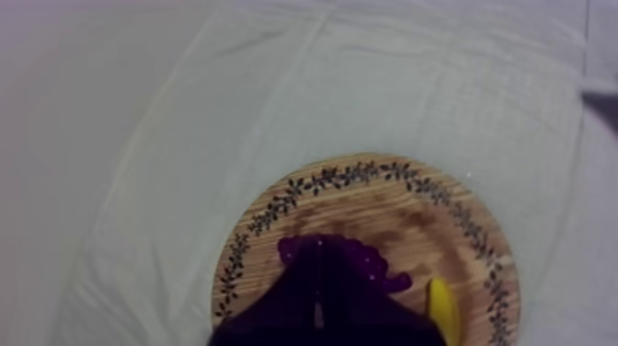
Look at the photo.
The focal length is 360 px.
Prompt: Along the viewing direction, how far away is point (232, 228)?
Response: 407 mm

Prompt: I'd like the distance from the camera to point (202, 200).
Response: 430 mm

Prompt: Which of the two, point (93, 219) or point (567, 305), is further from the camera?
Response: point (93, 219)

Prompt: depth check: point (99, 50) beyond point (210, 19)?
Response: no

Prompt: Going by depth from the camera, is the board located at (368, 198) the nearer one relative to point (235, 163)?
Response: yes

Prompt: I want to know how far the board located at (368, 198) is from point (210, 19).
Response: 384 mm

